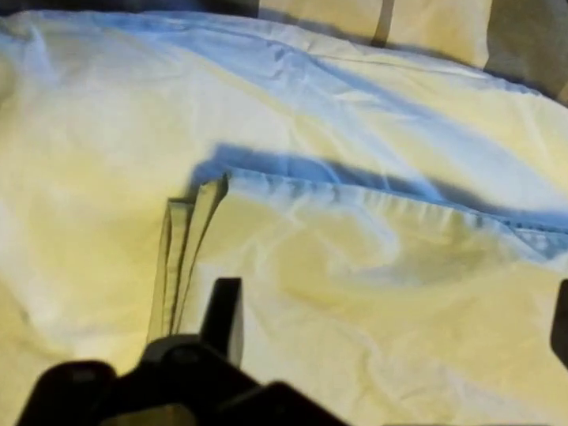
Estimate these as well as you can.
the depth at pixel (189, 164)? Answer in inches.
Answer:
Pixel (189, 164) sits about 11.5 in away.
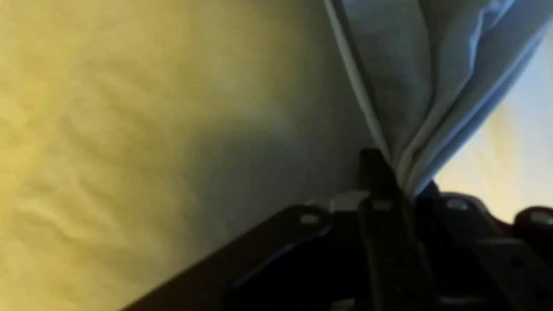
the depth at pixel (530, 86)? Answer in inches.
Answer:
Pixel (530, 86) sits about 11.3 in away.
